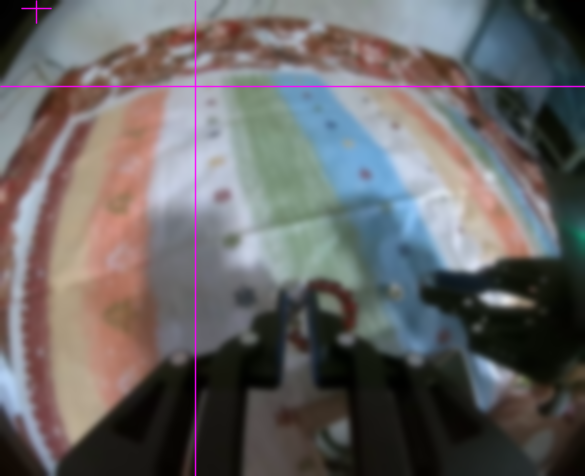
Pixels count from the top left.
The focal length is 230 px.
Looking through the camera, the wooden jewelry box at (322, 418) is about 12.0 cm away.
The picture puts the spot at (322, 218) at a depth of 24.8 cm.
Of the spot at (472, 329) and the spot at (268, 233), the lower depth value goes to the spot at (472, 329).
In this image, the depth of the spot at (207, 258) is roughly 20.6 cm.
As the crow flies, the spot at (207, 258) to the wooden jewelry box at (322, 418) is 17.1 cm.
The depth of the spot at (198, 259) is 20.4 cm.
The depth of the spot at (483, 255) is 27.1 cm.
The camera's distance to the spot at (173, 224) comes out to 21.4 cm.
